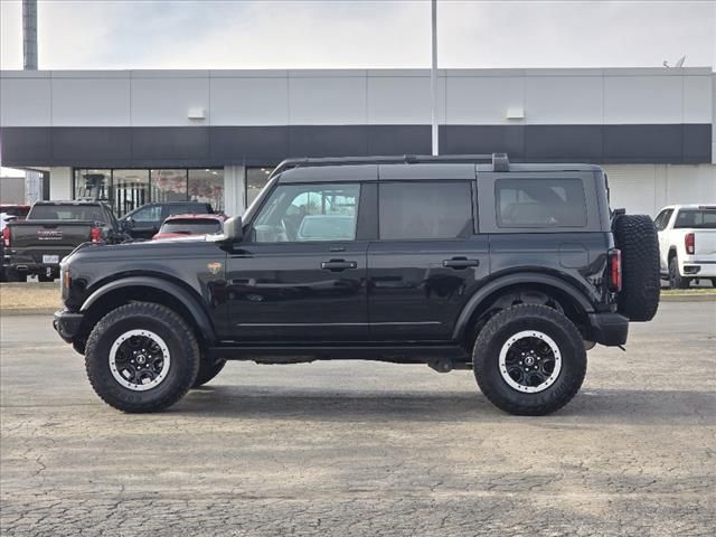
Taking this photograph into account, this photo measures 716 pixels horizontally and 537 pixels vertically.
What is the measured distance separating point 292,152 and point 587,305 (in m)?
26.7

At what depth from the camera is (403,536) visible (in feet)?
14.9

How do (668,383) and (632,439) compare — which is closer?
(632,439)

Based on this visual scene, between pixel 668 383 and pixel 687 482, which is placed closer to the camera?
pixel 687 482

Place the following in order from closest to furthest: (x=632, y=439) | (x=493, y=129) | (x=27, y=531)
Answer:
(x=27, y=531), (x=632, y=439), (x=493, y=129)

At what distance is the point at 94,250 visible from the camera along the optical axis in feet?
25.2

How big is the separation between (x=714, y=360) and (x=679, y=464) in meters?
4.69

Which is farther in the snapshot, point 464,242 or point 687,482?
point 464,242

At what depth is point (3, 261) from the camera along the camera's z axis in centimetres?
2027

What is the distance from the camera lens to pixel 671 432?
673 cm

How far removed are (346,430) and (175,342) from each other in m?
1.58

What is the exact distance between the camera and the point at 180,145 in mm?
33281

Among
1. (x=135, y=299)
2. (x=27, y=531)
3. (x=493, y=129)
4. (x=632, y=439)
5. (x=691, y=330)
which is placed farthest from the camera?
(x=493, y=129)

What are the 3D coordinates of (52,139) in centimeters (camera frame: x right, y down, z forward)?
(-1092, -461, 3328)

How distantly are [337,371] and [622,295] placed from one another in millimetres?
3294

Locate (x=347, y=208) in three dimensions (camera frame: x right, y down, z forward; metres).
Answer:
(-0.09, -0.49, 7.57)

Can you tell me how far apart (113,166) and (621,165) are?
1845 centimetres

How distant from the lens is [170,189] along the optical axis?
34531mm

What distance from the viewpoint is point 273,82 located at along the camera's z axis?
33500 mm

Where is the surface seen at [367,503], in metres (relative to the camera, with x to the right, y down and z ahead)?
(0.05, 1.28, 5.07)

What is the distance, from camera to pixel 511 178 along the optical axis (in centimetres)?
756

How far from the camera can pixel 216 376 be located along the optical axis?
9.42 meters

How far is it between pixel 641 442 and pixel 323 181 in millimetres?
3171
